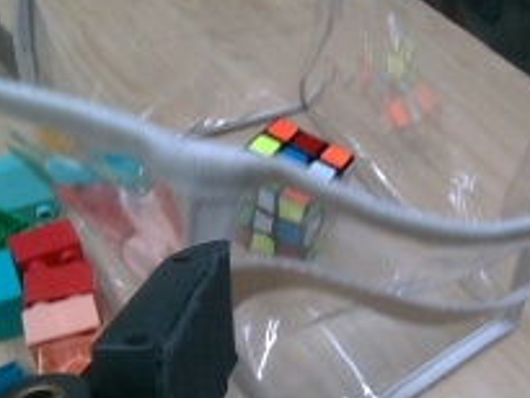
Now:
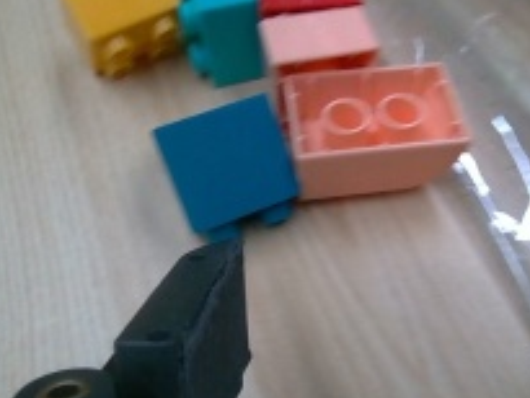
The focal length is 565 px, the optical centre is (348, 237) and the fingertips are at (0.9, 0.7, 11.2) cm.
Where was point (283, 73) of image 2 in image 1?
[36, 347]
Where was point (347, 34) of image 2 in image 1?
[81, 316]
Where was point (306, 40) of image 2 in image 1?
[52, 323]
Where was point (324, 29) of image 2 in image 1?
[66, 314]
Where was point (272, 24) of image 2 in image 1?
[30, 313]
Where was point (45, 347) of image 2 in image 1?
out of view
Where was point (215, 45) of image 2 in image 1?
out of view
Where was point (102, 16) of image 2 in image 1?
out of view
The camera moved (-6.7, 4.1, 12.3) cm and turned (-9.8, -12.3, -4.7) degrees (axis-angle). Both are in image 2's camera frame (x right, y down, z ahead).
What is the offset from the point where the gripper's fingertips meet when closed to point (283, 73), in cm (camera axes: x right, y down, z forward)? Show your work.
In image 1: (36, 347)
Lens distortion: small
Without the rotation = (36, 347) rotated by (9.8, 12.3, 4.7) degrees = (179, 225)
Parallax in y = 225 − 73 = 152 px
Pixels from centre = 225 − 237 = -12 px
Depth = (focal length × move down − pixels from centre × move ahead) / parallax = (565 × 4.1 − (-12) × 12.3) / 152 = (2316.5 − (-147.6)) / 152 = 2464.1 / 152 = 16.2 cm
Right of the camera = (x − centre x) × depth / focal length = (283 − 348) × 16.2 / 565 = -1.9 cm
Down from the camera = (y − centre y) × depth / focal length = (73 − 237) × 16.2 / 565 = -4.7 cm
From the fingertips = (right, down, depth) − fingertips = (-1.9, -4.7, 16.2) − (0.9, 0.7, 11.2) = (-2.8, -5.4, 5.0) cm
Between the fingers? no
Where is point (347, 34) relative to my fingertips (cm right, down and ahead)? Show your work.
In image 1: (81, 316)
Lens distortion: small
Without the rotation = (81, 316) rotated by (9.8, 12.3, 4.7) degrees = (218, 201)
Parallax in y = 201 − 34 = 167 px
Pixels from centre = 201 − 237 = -36 px
Depth = (focal length × move down − pixels from centre × move ahead) / parallax = (565 × 4.1 − (-36) × 12.3) / 167 = (2316.5 − (-442.8)) / 167 = 2759.3 / 167 = 16.5 cm
Right of the camera = (x − centre x) × depth / focal length = (347 − 348) × 16.5 / 565 = 0.0 cm
Down from the camera = (y − centre y) × depth / focal length = (34 − 237) × 16.5 / 565 = -5.9 cm
From the fingertips = (right, down, depth) − fingertips = (0.0, -5.9, 16.5) − (0.9, 0.7, 11.2) = (-0.9, -6.6, 5.3) cm
Between the fingers? no
